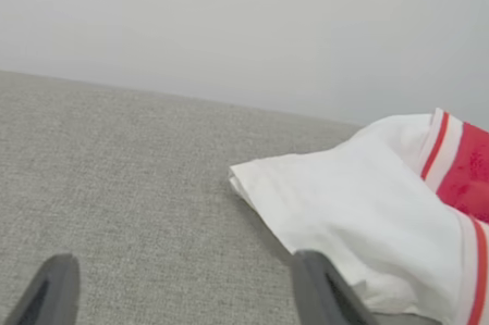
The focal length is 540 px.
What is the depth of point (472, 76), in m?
0.502
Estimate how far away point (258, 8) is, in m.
0.490
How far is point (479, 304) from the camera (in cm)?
19.8
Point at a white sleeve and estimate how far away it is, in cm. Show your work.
Location: (344, 201)
Opposite edges: (330, 150), (381, 312)
Size in pixels = √((381 − 330)² + (312 − 150)²) = 170 px
Physical size ≈ 7.8 cm
Distance = focal length × physical size / size in pixels = 540 × 7.8 / 170 = 24.8 cm
